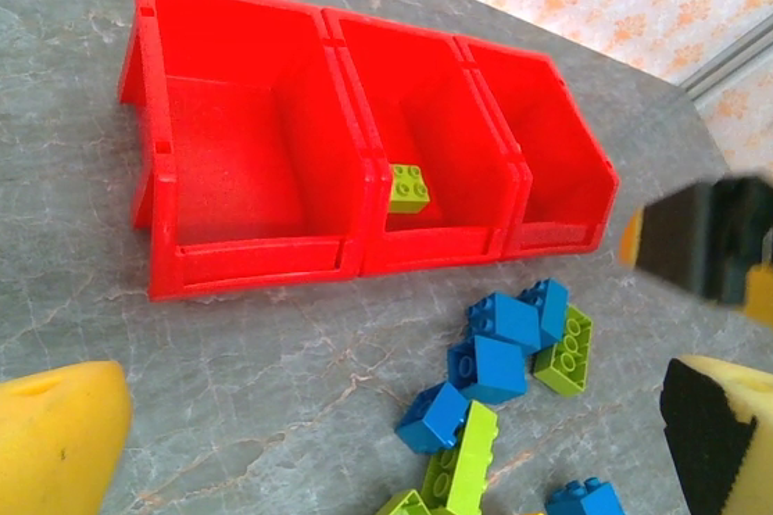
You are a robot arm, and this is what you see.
<question>Putting the long lime green brick seen at (562, 364) and the green lego seen at (408, 186) in a lunchbox without changing their sideways order in the image, on which side does the long lime green brick seen at (562, 364) end up: right or left?
A) left B) right</question>
<answer>B</answer>
<question>Using screen coordinates where y increases downward, is the dy needed to move a cursor from the green lego seen at (408, 186) to the long lime green brick seen at (562, 364) negative or positive?
A) positive B) negative</question>
<answer>A</answer>
<question>If the long lime green brick seen at (562, 364) were pushed straight away from the green lego seen at (408, 186), which way would it move from the camera's view, right or left?
A) left B) right</question>
<answer>B</answer>
<question>From the wrist camera's view, on which side of the gripper, right or left, could another object sit without sharing the blue lego seen at (485, 367)'s side?
A) right B) left</question>
<answer>B</answer>
<question>To keep clear of the blue lego seen at (485, 367), should the operator jog the gripper to the right or left, as seen in the camera image?
A) right B) left</question>
<answer>B</answer>
